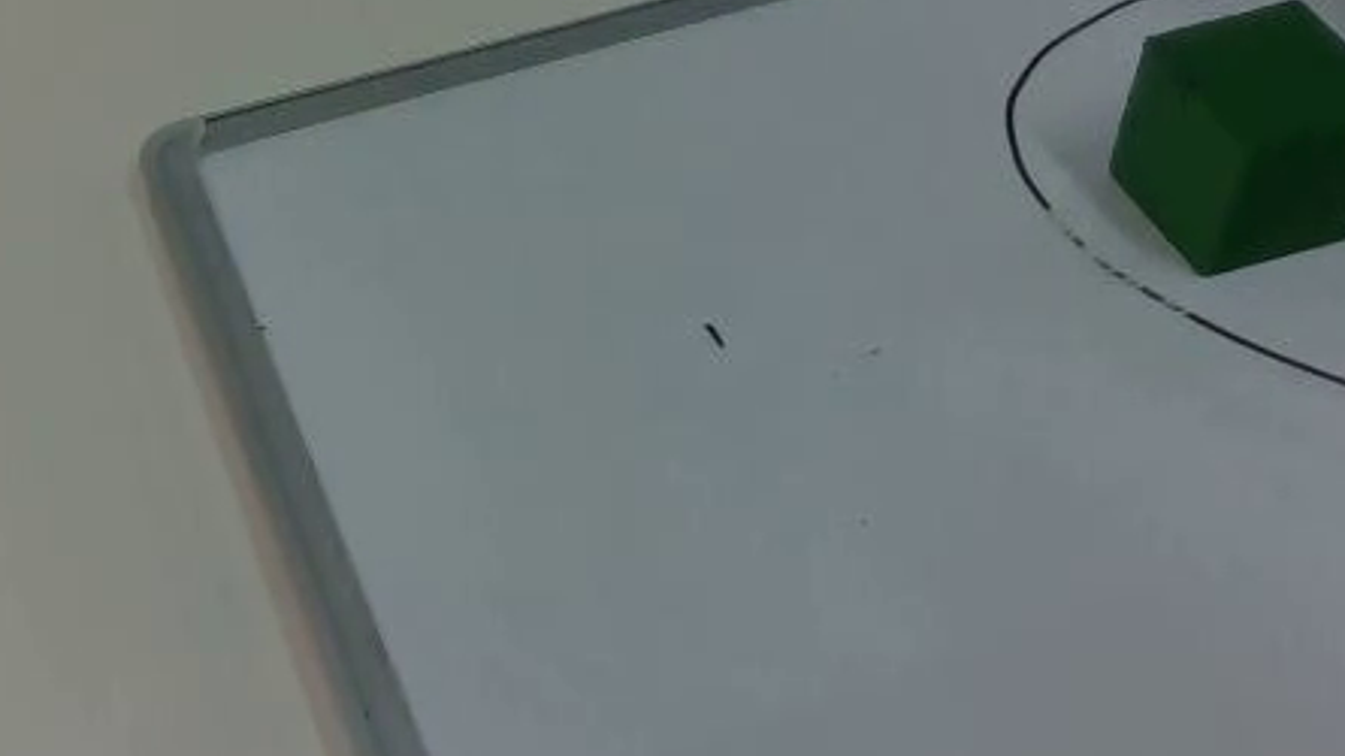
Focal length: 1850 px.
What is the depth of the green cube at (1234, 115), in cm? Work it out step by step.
Real size: about 7.1 cm
Edges: (1234, 13), (1234, 270)
Size in pixels = 270 - 13 = 257 px
Distance = focal length * real size / size in pixels = 1850 * 7.1 / 257 = 51.1 cm
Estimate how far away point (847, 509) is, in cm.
48.0
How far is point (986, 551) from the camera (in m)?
0.47
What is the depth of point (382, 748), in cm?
44.0
